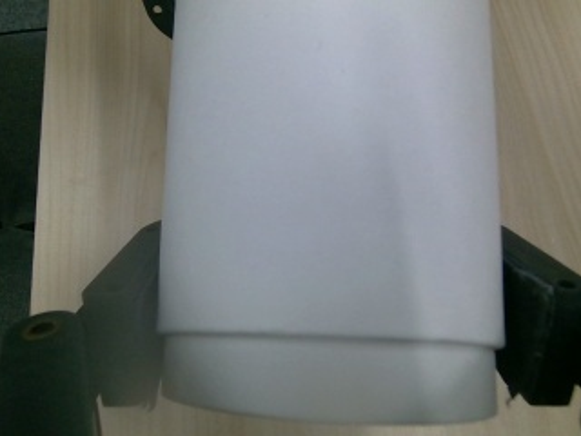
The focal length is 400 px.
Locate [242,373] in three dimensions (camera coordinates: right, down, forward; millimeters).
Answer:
(-8, 25, 64)

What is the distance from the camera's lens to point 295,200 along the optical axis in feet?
0.22

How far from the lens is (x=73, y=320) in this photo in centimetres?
6.7

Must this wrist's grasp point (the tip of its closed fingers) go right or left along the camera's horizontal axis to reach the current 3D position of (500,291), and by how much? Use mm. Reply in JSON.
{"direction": "right", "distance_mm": 34}

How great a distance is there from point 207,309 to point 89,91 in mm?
232

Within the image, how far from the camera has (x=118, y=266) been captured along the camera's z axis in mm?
79

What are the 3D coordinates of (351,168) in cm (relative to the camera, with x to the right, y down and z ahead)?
(1.0, -0.8, 6.6)

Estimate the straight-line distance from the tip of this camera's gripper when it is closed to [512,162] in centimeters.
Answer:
16.7

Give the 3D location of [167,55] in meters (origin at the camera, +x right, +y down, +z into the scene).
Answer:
(-0.080, -0.106, 0.254)

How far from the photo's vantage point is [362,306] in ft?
0.21

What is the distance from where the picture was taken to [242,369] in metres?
0.07

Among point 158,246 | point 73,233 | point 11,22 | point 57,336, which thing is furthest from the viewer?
point 11,22

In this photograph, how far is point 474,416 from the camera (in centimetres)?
6.8

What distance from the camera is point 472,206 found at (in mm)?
72

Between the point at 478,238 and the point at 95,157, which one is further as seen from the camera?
the point at 95,157

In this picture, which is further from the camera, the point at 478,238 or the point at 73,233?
the point at 73,233

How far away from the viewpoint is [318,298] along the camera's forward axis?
0.06 m

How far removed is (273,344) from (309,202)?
0.02 m

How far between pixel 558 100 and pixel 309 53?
0.757 ft

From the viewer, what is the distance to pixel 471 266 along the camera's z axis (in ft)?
0.23

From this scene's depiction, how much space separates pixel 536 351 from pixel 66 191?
0.768 ft

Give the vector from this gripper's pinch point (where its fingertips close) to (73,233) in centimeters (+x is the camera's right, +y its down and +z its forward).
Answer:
(-12.7, 0.2, 10.2)

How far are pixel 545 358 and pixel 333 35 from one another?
2.72 inches

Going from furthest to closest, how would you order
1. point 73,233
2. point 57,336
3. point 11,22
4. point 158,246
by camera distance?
point 11,22
point 73,233
point 158,246
point 57,336

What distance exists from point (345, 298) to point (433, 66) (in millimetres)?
44

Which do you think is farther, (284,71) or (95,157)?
(95,157)

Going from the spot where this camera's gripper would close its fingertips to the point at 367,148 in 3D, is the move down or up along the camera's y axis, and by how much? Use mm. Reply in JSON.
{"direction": "up", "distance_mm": 18}
